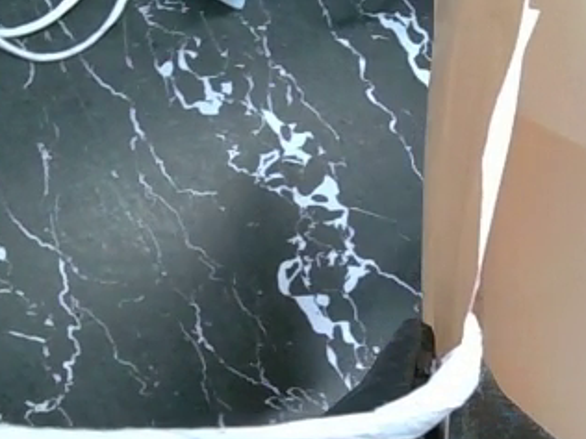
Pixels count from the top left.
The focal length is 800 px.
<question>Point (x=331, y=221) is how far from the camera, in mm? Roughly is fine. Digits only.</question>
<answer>478</answer>
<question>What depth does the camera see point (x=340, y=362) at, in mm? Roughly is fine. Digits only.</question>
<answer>469</answer>
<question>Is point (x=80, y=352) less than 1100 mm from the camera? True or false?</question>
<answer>true</answer>
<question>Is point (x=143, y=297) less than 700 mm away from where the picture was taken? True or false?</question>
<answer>true</answer>
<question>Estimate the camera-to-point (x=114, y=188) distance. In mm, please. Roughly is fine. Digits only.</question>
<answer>457</answer>
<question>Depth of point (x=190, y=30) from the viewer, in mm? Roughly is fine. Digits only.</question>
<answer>477</answer>
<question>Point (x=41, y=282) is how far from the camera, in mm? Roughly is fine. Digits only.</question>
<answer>444</answer>
